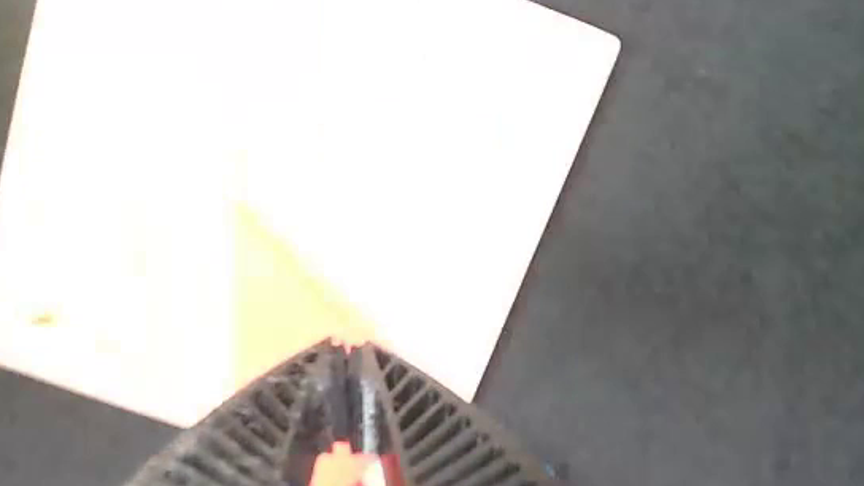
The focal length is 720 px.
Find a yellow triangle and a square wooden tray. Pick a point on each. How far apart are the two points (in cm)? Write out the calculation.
Yellow triangle: pixel (281, 294), depth ≈ 18.3 cm
Square wooden tray: pixel (291, 134), depth ≈ 17.3 cm
Difference in the image plane ≈ 3.9 cm
Depth difference = 18.3 − 17.3 = 1.0 cm
Total distance = √(difference in the image plane² + depth difference²) = √(3.9² + 1.0²) = 4.0 cm
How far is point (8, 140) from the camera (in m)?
0.169
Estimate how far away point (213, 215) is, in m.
0.178
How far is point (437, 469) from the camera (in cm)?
9.7
